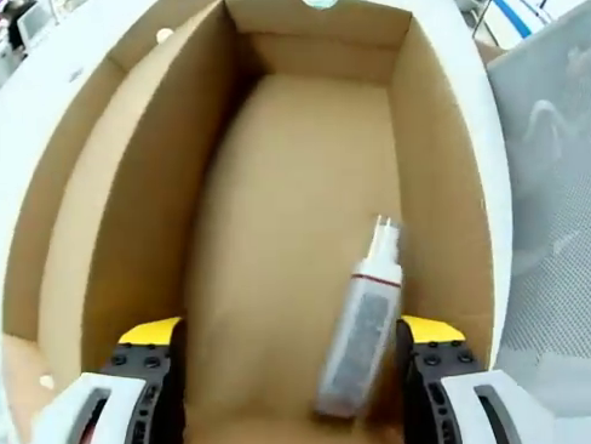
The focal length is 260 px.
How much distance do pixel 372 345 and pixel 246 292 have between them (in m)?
0.083

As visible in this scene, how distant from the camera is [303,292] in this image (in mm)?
158

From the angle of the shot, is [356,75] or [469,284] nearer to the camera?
[469,284]

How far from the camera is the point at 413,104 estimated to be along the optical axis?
153mm

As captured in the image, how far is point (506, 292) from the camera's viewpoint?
16.2 cm

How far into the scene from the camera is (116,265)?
0.094m

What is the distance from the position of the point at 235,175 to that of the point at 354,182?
0.285ft

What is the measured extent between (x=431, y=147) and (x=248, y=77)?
17.7cm

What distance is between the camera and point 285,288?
0.159 m

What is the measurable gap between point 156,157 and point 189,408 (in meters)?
0.161

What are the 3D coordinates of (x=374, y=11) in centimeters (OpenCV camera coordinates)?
(6.1, -15.8, 13.8)

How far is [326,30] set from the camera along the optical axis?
0.533 ft

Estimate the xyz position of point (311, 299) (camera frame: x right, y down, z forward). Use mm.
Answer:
(10, 49, 157)

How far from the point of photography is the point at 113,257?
92mm

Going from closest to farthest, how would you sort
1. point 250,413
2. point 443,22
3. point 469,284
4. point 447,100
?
point 469,284, point 447,100, point 250,413, point 443,22

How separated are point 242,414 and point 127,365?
0.105m

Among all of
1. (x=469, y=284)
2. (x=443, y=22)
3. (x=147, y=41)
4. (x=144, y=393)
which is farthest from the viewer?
(x=443, y=22)

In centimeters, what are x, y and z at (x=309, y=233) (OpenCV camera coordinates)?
(0.9, 0.8, 17.0)

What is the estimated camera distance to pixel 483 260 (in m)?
0.079

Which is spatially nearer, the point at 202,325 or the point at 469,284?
the point at 469,284

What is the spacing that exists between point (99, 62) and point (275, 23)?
0.640 ft

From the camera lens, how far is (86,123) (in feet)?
0.580

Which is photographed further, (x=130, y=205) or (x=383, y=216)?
(x=383, y=216)
